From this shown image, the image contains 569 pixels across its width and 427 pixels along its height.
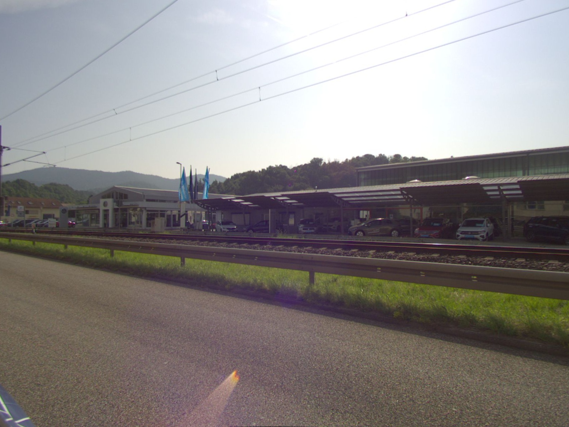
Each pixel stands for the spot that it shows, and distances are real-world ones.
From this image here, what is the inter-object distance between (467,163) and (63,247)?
126 feet

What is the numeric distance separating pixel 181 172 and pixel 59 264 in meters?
33.2

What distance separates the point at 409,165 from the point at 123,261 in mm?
38519

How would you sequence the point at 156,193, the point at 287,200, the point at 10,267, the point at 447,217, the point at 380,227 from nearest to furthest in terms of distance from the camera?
the point at 10,267 < the point at 380,227 < the point at 287,200 < the point at 447,217 < the point at 156,193

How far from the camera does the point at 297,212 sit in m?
37.1

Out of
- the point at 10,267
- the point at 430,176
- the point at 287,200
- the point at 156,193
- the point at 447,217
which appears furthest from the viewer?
the point at 156,193

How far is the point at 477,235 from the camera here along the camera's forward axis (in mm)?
22676

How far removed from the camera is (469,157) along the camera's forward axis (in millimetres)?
38687

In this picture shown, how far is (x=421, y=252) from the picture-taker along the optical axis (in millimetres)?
10135

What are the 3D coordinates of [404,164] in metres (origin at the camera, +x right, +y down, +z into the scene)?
(14.42, -5.67, 42.97)

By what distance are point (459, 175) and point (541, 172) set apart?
283 inches

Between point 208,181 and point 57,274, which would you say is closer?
point 57,274

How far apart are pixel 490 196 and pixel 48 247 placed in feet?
86.6

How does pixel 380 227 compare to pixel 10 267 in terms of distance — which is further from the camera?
pixel 380 227

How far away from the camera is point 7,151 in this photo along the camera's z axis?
2831 centimetres

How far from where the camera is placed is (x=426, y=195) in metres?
26.7

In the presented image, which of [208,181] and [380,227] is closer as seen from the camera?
[380,227]

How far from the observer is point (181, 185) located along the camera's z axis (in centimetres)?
4329

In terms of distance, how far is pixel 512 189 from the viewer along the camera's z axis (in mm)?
22782

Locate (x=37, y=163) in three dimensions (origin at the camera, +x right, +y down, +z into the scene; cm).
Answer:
(-2257, -443, 3178)

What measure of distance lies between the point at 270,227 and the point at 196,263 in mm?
24056

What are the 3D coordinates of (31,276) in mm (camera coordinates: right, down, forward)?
(-6580, 1600, 9065)

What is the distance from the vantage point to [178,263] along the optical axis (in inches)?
367
